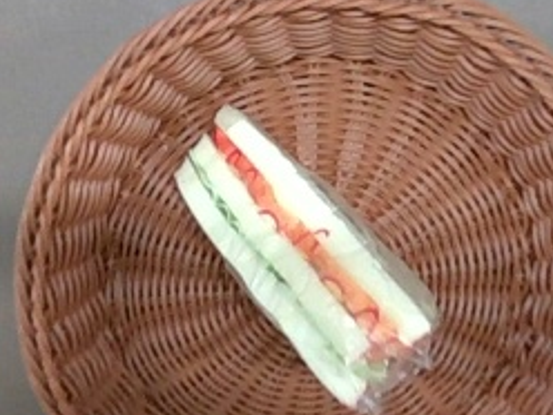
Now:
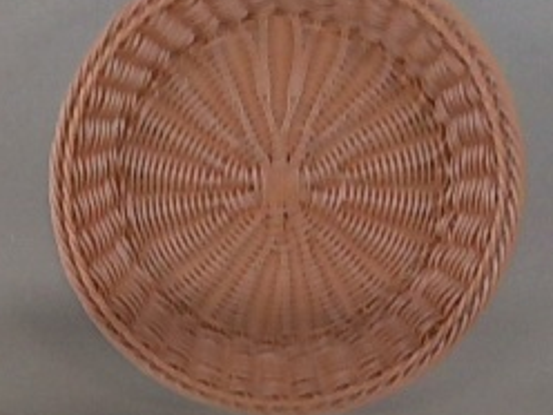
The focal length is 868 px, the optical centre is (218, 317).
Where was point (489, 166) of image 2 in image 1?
out of view
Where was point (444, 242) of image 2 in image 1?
[517, 365]
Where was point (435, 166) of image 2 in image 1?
[515, 270]
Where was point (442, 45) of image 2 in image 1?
[552, 126]
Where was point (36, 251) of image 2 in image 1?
out of view
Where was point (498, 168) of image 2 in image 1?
out of view
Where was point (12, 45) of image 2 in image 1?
out of view
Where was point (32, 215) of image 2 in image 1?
out of view
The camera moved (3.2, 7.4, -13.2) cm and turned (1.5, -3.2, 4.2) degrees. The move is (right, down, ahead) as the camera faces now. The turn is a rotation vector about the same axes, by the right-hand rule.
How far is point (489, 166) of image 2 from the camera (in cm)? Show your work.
In image 1: out of view, so can't triangulate
Depth ≈ 53.3 cm
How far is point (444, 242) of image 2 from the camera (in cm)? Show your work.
In image 1: (517, 365)
Lens distortion: small
Without the rotation = (517, 365) rotated by (-1.5, 3.2, -4.2) degrees = (576, 365)
Shift in x = 576 − 444 = 132 px
Pixels from centre = 576 − 218 = 358 px
Depth = (focal length × move right − pixels from centre × move ahead) / shift = (868 × 3.2 − 358 × (-13.2)) / 132 = (2777.6 − (-4725.6)) / 132 = 7503.2 / 132 = 56.8 cm
